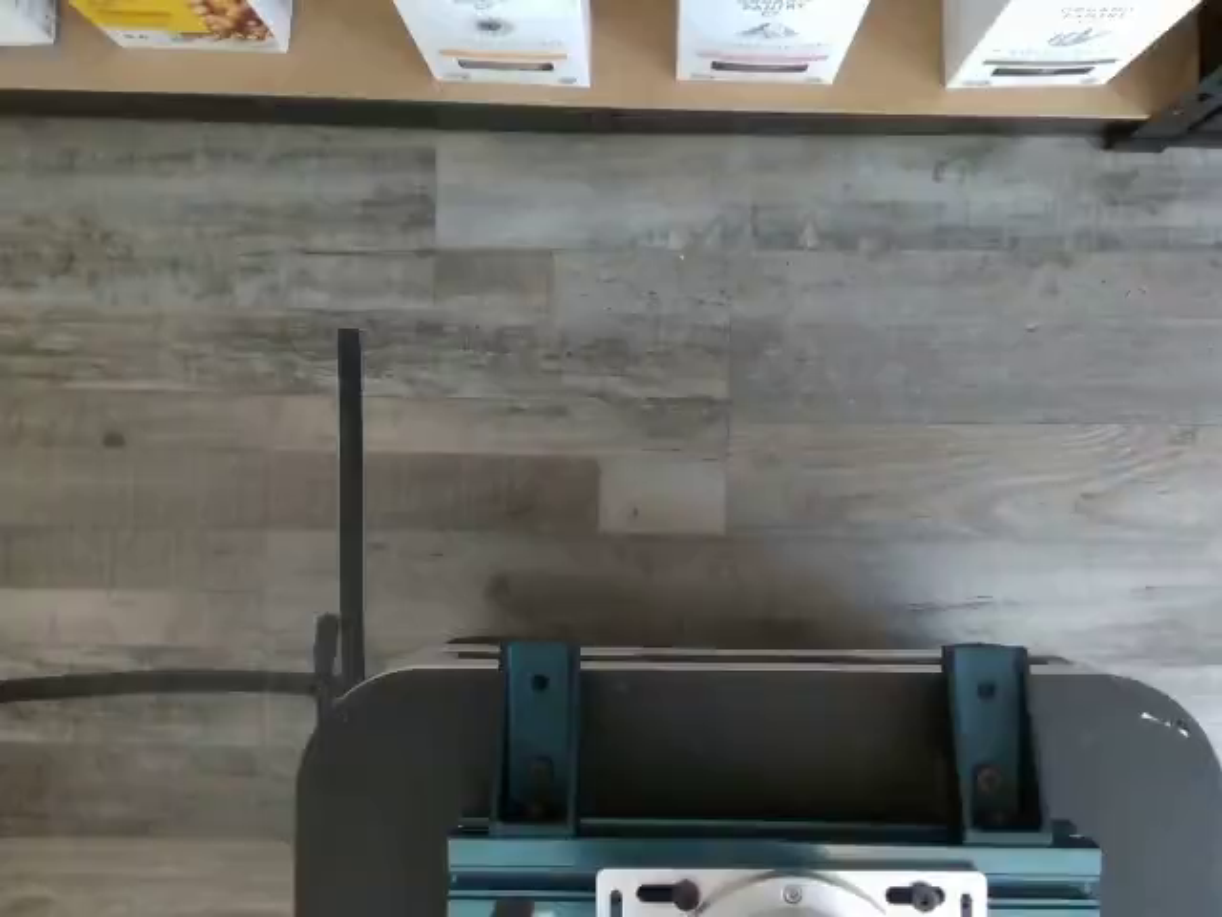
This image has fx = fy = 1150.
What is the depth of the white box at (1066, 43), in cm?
79.1
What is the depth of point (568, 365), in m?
0.966
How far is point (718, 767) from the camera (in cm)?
62.8
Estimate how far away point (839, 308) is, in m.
0.960
